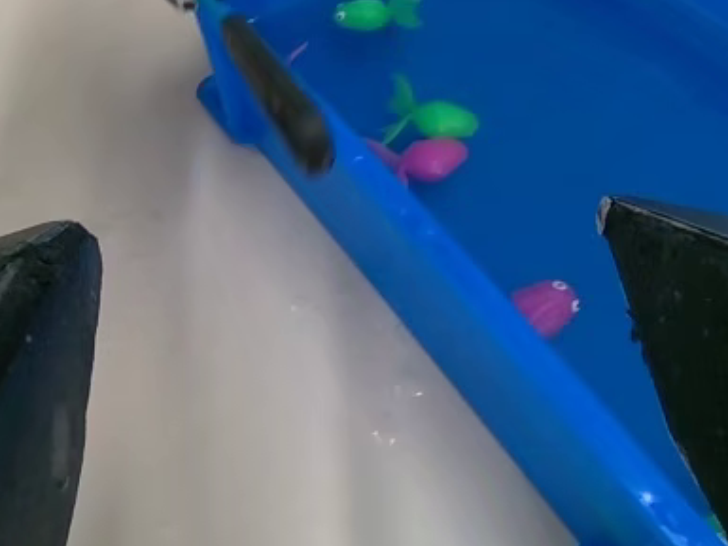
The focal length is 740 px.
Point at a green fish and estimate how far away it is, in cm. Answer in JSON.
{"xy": [439, 119], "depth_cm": 26.4}
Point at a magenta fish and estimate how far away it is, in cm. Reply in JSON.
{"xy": [432, 157], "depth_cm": 25.5}
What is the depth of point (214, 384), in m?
0.244
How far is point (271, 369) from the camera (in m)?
0.244
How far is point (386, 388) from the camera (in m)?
0.234
